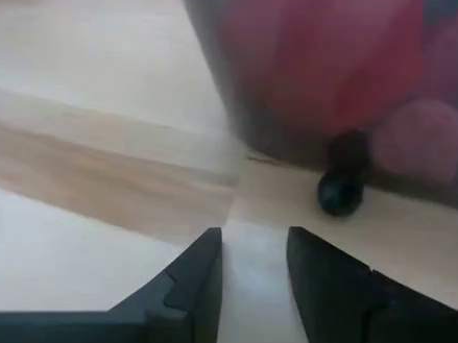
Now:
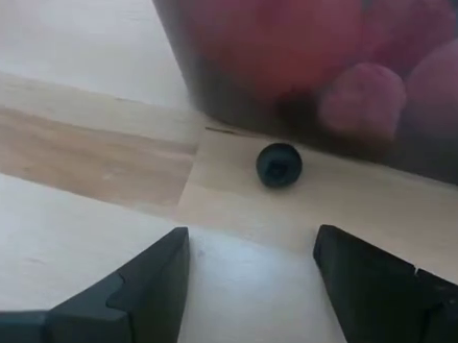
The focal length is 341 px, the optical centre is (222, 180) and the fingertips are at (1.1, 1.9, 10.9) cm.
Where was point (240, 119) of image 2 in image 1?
[285, 152]
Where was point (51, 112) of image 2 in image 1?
[89, 139]
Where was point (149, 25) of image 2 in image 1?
[187, 48]
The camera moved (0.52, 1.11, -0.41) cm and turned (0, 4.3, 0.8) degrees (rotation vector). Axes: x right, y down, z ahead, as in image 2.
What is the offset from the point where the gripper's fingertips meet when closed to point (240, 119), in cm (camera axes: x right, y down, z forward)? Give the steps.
In image 1: (285, 152)
Lens distortion: small
With the camera's turn undone = (285, 152) rotated by (0, -4.3, -0.8) degrees = (258, 152)
Shift in y = 152 − 119 = 33 px
Pixels from centre = 152 − 180 = -28 px
Depth = (focal length × move down − pixels from centre × move ahead) / shift = (341 × 1.11 − (-28) × (-0.41)) / 33 = (378.51 − 11.48) / 33 = 367.03 / 33 = 11.1 cm
Right of the camera = (x − centre x) × depth / focal length = (240 − 222) × 11.1 / 341 = 0.6 cm
Down from the camera = (y − centre y) × depth / focal length = (119 − 180) × 11.1 / 341 = -2.0 cm
From the fingertips = (right, down, depth) − fingertips = (0.6, -2.0, 11.1) − (1.1, 1.9, 10.9) = (-0.5, -3.9, 0.2) cm
Is that point where the fingertips would close? no
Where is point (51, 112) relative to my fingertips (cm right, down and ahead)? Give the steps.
In image 1: (89, 139)
Lens distortion: small
With the camera's turn undone = (89, 139) rotated by (0, -4.3, -0.8) degrees = (58, 140)
Shift in y = 140 − 112 = 28 px
Pixels from centre = 140 − 180 = -40 px
Depth = (focal length × move down − pixels from centre × move ahead) / shift = (341 × 1.11 − (-40) × (-0.41)) / 28 = (378.51 − 16.4) / 28 = 362.11 / 28 = 12.9 cm
Right of the camera = (x − centre x) × depth / focal length = (51 − 222) × 12.9 / 341 = -6.5 cm
Down from the camera = (y − centre y) × depth / focal length = (112 − 180) × 12.9 / 341 = -2.6 cm
From the fingertips = (right, down, depth) − fingertips = (-6.5, -2.6, 12.9) − (1.1, 1.9, 10.9) = (-7.6, -4.5, 2.0) cm
Is that point where the fingertips would close? no
